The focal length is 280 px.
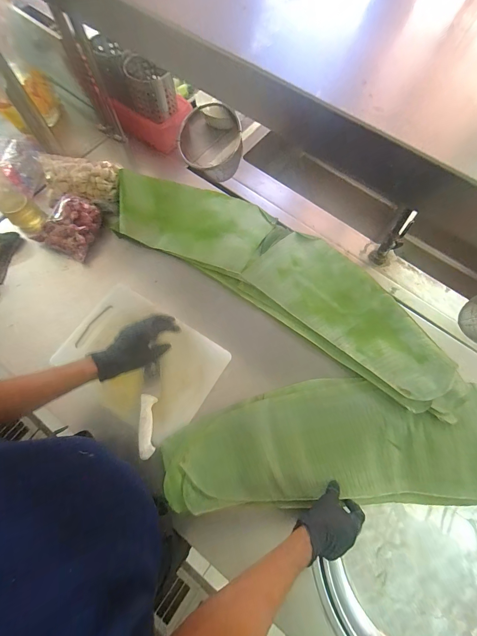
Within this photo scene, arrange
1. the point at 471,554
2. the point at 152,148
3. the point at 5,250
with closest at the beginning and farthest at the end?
the point at 471,554
the point at 5,250
the point at 152,148

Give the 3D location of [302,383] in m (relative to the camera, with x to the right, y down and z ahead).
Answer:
(0.146, 0.150, 0.627)

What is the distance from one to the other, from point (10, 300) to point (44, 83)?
2.282ft

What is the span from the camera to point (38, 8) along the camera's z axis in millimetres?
854

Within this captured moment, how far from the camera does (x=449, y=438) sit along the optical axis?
0.579m

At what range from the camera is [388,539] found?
56.7 centimetres

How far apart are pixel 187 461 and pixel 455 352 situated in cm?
65.5

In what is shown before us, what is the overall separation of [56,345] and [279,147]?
90.6cm

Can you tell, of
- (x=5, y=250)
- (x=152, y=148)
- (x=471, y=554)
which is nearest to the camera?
(x=471, y=554)

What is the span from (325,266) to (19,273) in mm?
767

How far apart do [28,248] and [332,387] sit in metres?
0.827

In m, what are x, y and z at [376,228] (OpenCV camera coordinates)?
(0.627, -0.405, 1.248)

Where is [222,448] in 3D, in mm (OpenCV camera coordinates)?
(-34, 274, 579)

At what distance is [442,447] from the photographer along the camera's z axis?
0.579 m

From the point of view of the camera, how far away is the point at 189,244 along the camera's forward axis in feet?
2.323

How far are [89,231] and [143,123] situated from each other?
37.8 centimetres

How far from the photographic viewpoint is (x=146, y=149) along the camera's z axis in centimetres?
85.9

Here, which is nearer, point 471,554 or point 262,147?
point 471,554

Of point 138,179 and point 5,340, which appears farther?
point 138,179

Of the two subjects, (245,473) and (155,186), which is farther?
(155,186)

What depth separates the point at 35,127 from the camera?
0.699 m

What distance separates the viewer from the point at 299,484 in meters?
0.552

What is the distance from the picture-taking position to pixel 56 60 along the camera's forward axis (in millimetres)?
795
